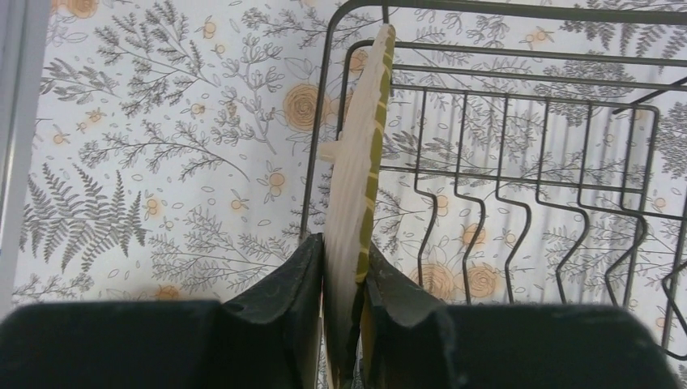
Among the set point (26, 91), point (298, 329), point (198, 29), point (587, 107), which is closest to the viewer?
point (298, 329)

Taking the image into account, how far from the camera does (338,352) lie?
0.101 meters

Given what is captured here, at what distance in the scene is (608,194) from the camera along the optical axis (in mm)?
276

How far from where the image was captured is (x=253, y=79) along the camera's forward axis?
0.970ft

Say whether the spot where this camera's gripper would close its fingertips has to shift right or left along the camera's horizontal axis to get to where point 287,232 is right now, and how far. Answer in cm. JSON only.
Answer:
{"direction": "left", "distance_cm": 4.8}

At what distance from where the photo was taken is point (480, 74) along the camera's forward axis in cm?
27.7

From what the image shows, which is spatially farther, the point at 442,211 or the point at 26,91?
the point at 26,91

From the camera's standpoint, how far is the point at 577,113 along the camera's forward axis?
275 millimetres

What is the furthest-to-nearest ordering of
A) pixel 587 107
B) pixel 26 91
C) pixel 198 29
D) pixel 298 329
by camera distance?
pixel 26 91, pixel 198 29, pixel 587 107, pixel 298 329

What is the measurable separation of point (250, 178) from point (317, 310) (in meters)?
0.216

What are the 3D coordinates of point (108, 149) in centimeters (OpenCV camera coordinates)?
(-21.4, -4.4, 31.1)

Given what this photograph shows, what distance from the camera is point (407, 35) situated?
0.282 m

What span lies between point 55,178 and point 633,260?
0.506m

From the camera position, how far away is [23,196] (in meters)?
0.324

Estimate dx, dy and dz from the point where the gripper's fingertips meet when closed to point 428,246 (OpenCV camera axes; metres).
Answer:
(0.072, 0.022, 0.142)

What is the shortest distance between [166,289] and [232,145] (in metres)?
0.145

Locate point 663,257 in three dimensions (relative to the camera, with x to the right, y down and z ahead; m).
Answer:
(0.255, 0.047, 0.276)

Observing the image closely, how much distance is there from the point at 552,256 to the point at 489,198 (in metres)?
0.070

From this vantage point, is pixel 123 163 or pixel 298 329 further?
pixel 123 163

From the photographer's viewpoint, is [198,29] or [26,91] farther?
[26,91]

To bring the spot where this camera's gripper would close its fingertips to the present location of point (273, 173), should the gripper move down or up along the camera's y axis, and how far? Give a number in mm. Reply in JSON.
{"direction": "up", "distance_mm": 40}

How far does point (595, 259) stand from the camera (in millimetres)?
280

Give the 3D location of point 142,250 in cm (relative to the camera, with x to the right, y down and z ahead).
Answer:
(-18.5, 4.8, 31.4)

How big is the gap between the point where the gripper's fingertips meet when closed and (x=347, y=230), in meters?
0.049

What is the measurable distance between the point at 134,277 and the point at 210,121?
0.160 meters

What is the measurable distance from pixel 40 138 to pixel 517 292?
445 mm

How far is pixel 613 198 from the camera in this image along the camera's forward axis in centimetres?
27.6
